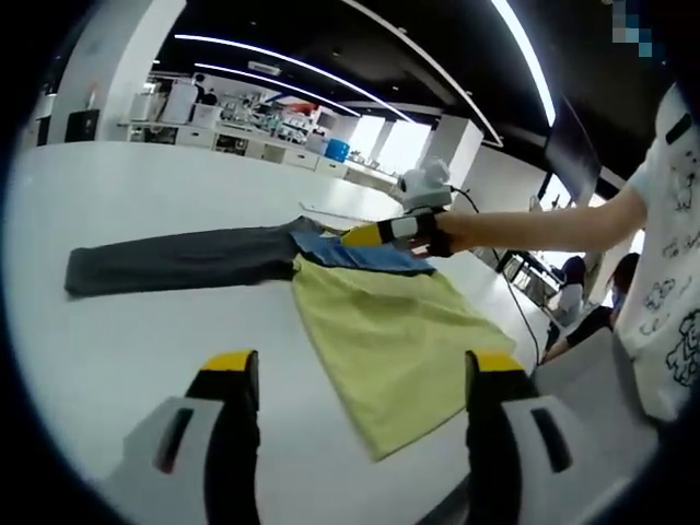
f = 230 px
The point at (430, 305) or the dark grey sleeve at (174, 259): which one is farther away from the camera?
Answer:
The point at (430, 305) is farther.
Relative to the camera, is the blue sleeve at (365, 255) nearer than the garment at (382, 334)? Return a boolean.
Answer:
false
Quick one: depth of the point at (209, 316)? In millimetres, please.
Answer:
It's about 178 mm away.
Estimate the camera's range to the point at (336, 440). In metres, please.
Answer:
Roughly 0.129 m.
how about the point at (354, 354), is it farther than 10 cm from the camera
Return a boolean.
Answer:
true
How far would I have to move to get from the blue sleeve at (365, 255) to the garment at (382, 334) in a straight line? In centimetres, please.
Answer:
Just about 19.8 cm.
